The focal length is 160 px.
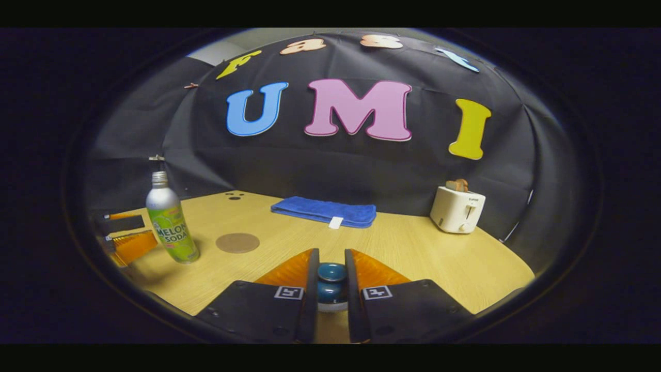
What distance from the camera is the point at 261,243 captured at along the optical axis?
301 mm

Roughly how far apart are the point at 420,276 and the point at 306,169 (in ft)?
1.749

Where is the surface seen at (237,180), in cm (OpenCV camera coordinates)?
(-46.3, -10.1, 67.0)

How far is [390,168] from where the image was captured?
51.2cm

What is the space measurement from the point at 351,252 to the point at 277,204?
1.449 feet

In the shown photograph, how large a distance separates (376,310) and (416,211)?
60.6cm

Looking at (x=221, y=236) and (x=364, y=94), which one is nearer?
(x=221, y=236)

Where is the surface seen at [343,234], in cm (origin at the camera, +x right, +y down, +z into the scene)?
(3.4, 10.9, 40.9)

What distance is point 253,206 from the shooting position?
0.533 meters

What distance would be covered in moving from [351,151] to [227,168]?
58.4 centimetres

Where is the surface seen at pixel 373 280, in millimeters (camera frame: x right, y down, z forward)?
(27, 60, 84)

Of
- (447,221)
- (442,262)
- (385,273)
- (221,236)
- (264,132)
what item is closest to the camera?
(385,273)

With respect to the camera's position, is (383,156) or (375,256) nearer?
(375,256)

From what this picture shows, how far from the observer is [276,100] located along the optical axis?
0.456 metres

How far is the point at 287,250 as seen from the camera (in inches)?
11.58

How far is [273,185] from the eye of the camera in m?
0.646

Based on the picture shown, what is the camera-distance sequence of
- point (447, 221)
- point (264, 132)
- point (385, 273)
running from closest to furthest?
point (385, 273) < point (447, 221) < point (264, 132)

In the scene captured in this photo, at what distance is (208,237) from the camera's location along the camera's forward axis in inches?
10.39

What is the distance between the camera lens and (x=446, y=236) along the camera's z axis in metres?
0.384

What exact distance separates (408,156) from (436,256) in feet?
1.243

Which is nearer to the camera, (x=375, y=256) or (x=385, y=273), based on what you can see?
(x=385, y=273)

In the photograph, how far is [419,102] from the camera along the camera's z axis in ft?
1.195

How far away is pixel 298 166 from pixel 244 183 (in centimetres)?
31.6
